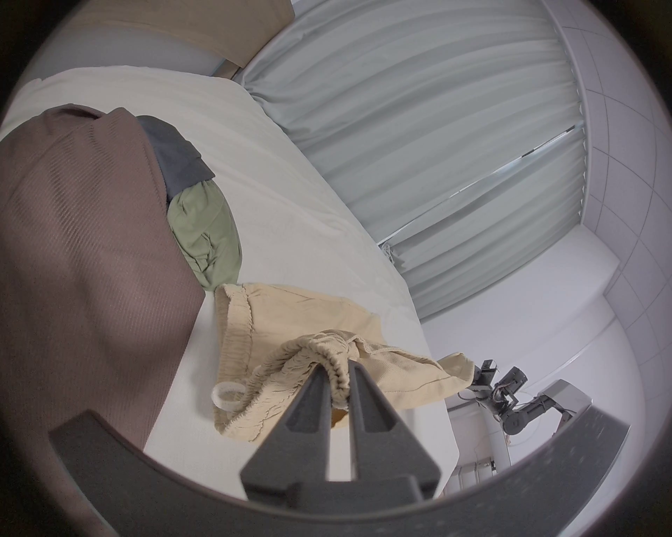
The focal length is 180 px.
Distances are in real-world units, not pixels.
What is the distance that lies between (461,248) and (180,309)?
5.969ft

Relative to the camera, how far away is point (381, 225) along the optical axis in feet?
4.267

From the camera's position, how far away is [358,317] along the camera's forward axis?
16.77 inches

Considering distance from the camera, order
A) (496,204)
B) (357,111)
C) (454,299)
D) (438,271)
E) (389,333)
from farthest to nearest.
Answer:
(454,299) → (438,271) → (496,204) → (357,111) → (389,333)

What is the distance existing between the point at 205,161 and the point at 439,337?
2416mm

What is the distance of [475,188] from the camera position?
105.0cm

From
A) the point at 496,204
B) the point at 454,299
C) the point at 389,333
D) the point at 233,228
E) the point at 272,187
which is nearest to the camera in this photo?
the point at 233,228

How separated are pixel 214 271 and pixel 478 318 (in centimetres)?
241.3

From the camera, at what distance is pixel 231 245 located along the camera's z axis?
8.01 inches

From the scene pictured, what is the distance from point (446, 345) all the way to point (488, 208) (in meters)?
1.542

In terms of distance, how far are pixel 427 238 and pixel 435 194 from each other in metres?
0.359

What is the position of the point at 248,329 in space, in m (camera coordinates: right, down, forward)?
(-0.087, 0.061, 0.166)

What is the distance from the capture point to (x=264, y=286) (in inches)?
9.49

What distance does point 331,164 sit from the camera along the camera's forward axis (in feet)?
3.294

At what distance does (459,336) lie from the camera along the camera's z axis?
1773 millimetres

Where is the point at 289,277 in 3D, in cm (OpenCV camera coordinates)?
(-8.2, 1.5, 31.5)

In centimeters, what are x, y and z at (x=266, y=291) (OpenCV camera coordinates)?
(-9.5, 3.0, 23.7)

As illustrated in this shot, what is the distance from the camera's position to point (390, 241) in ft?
4.622

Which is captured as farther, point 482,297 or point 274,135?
point 482,297

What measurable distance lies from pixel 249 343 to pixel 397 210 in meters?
1.275

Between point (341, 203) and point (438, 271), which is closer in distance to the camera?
point (341, 203)

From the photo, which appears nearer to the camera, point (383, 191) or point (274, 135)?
point (274, 135)

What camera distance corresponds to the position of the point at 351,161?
99.3 centimetres
